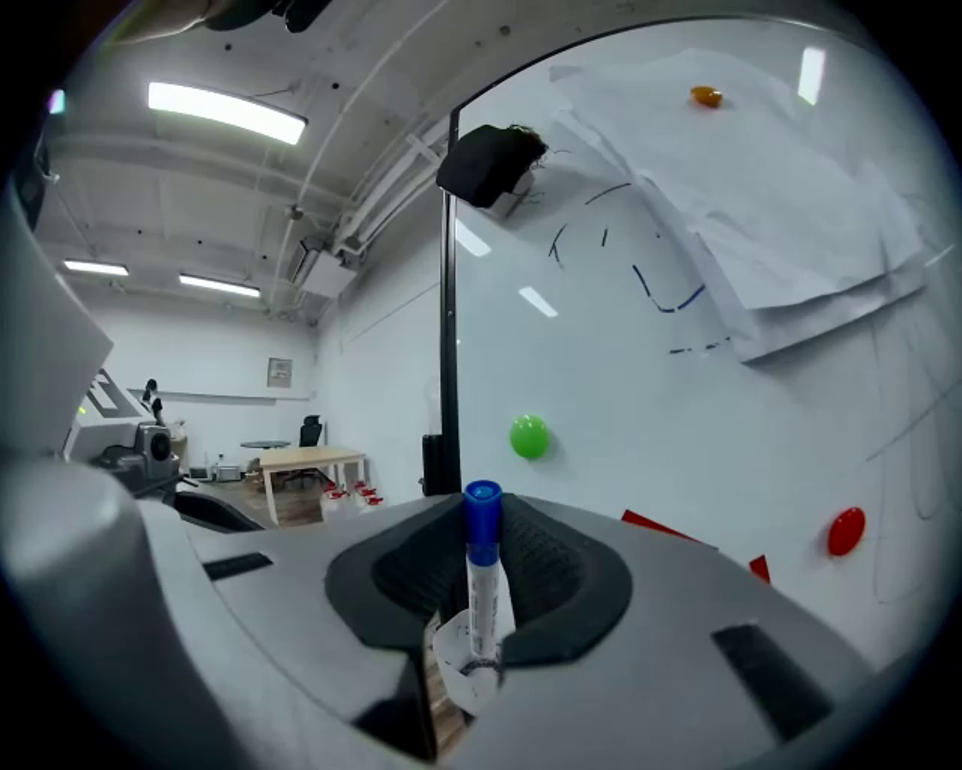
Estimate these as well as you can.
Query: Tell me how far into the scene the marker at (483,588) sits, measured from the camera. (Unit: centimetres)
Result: It's roughly 10.3 centimetres from the lens.
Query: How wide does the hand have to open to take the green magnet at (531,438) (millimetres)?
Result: Roughly 26 millimetres.
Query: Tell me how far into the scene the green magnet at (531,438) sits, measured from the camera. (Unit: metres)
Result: Close to 0.144 metres.
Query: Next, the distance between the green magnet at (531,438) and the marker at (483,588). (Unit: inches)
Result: I'd say 3.8 inches.
